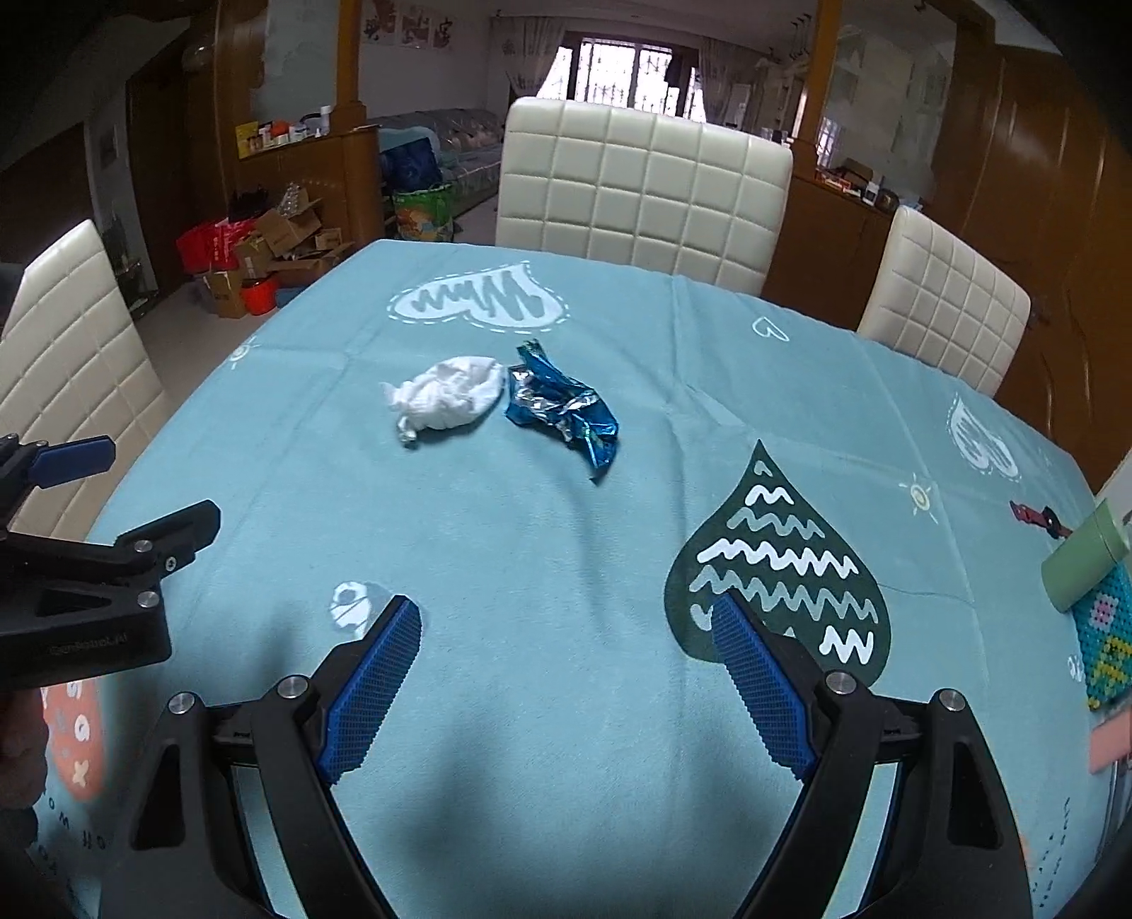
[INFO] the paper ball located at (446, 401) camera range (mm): 241
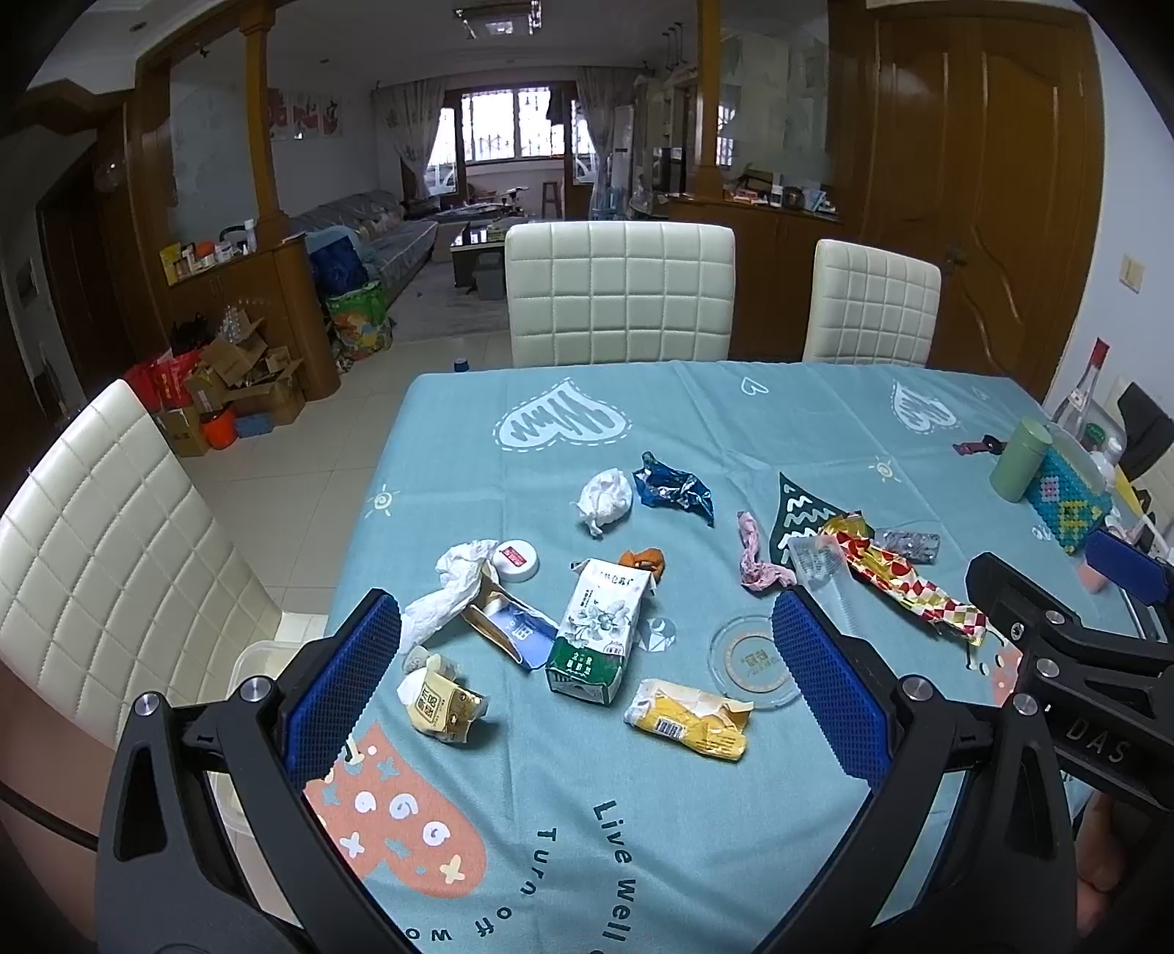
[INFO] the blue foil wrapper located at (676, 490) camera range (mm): 434
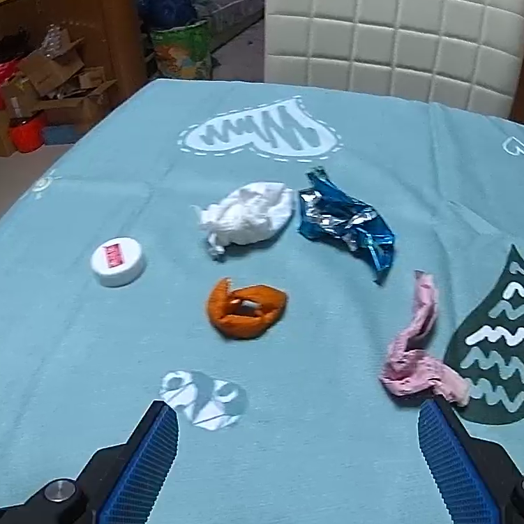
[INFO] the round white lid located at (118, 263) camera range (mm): 279
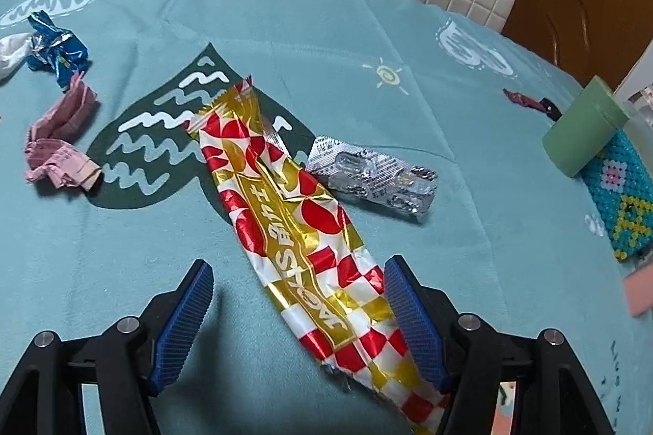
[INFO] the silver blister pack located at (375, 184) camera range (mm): 161
